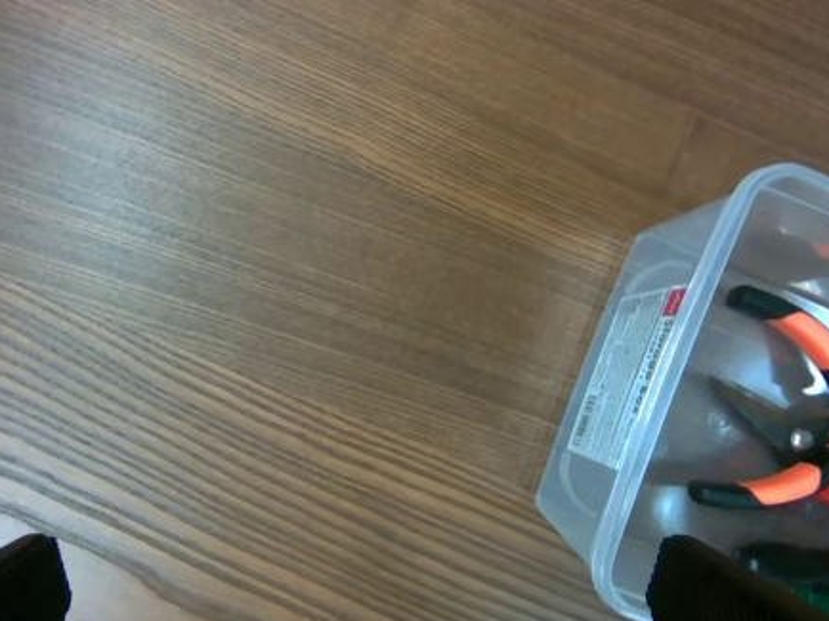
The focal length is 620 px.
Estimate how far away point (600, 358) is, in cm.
31.0
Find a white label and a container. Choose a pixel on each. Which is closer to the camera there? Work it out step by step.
White label: pixel (644, 316), depth ≈ 26.8 cm
Container: pixel (650, 432), depth ≈ 22.9 cm
Depths: 22.9 < 26.8
Closer to the camera: container
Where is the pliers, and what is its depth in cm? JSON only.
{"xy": [828, 448], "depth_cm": 32.5}
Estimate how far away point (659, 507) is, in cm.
33.6
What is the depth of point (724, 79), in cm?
33.0
